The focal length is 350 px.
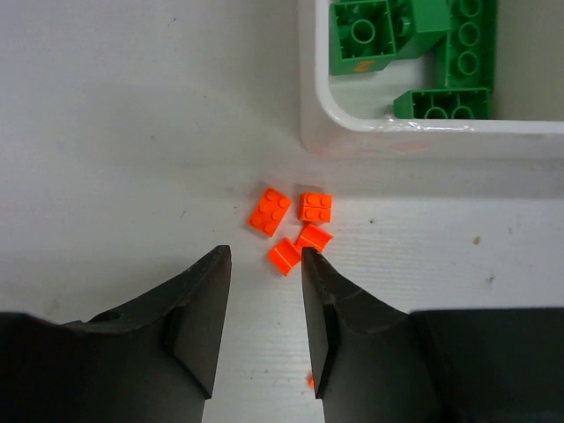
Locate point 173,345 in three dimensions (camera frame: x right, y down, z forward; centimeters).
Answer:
(-2.3, 2.6, 7.0)

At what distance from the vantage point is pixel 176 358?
73 millimetres

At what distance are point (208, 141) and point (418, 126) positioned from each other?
0.119m

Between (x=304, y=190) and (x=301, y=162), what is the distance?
0.016 meters

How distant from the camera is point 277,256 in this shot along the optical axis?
19.4 centimetres

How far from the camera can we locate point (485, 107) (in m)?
0.188

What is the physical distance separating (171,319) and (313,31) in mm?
98

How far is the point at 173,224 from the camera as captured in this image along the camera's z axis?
0.190 metres

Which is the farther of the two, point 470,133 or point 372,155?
point 372,155

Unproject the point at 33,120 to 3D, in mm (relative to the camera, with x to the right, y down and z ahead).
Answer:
(-133, -51, 181)

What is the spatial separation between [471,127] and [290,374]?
16.0 cm

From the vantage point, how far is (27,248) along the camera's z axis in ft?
0.591

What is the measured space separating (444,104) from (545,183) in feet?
0.311

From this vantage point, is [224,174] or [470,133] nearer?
[470,133]

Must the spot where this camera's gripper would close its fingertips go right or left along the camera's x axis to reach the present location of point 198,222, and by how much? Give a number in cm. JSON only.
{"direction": "left", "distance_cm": 4.2}

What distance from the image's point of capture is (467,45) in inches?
7.56

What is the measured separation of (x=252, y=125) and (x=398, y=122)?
4.09 inches

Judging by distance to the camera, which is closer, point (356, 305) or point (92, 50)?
point (356, 305)

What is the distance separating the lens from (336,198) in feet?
0.666

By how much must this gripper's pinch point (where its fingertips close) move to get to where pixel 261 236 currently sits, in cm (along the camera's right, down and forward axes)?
(-0.7, -0.5, 4.7)

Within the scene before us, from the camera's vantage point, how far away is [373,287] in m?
0.206

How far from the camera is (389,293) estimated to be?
207 millimetres

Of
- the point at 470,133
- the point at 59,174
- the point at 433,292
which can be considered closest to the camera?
the point at 470,133

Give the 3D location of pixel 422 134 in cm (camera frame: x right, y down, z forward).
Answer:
(4.8, -2.8, 11.9)

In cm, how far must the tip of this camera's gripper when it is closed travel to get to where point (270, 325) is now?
6.7

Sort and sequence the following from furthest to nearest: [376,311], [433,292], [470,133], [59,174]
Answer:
[433,292]
[59,174]
[470,133]
[376,311]

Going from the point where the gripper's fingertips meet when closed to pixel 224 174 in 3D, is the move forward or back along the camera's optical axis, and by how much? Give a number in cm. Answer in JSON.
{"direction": "forward", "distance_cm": 4.5}
